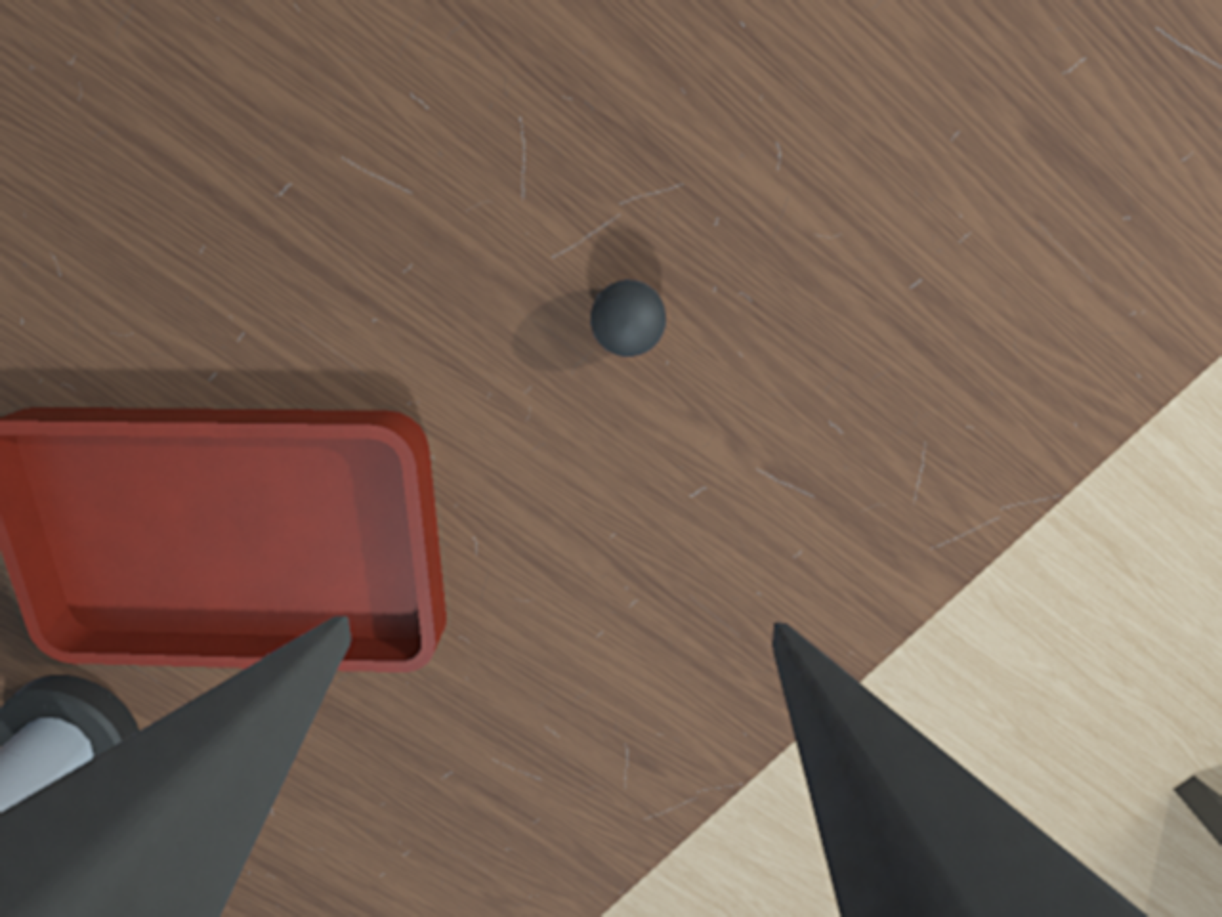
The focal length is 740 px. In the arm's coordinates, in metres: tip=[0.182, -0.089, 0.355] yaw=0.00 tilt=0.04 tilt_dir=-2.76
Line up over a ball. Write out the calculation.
Ball: at (629, 318)
Going straight down, the gripper lands at: (620, 330)
Offset right in the image ≈ 0.004 m
Offset up in the image ≈ 0.006 m
Image right, in the arm's axes = (cos(yaw), sin(yaw)) = (cos(0.00), sin(0.00)) = (1.000, 0.000)
Image up, in the arm's axes = (-sin(yaw), cos(yaw)) = (0.000, 1.000)
Move = offset right × image right + offset up × image up = 0.004 × (1.000, 0.000) + 0.006 × (0.000, 1.000) = (0.004, 0.006) m
Goal = tip + move = (0.182, -0.089) + (0.004, 0.006) = (0.186, -0.083) m
Length of the move = √(0.004² + 0.006²) = 0.007 m
Lined up to begin with (within 0.02 m)? 0.007 < 0.02, so yes
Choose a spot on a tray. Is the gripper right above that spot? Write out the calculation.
Tray: at (220, 533)
Going straight down, the gripper lands at: (620, 330)
Offset right in the image ≈ -0.251 m
Offset up in the image ≈ -0.138 m
Image right, in the arm's axes = (cos(yaw), sin(yaw)) = (cos(0.00), sin(0.00)) = (1.000, 0.000)
Image up, in the arm's axes = (-sin(yaw), cos(yaw)) = (0.000, 1.000)
Move = offset right × image right + offset up × image up = -0.251 × (1.000, 0.000) + (-0.138) × (0.000, 1.000) = (-0.251, -0.138) m
Goal = tip + move = (0.182, -0.089) + (-0.251, -0.138) = (-0.069, -0.227) m
Length of the move = √((-0.251)² + (-0.138)²) = 0.286 m
Lined up (within 0.02 m)? 0.286 ≥ 0.02, so no
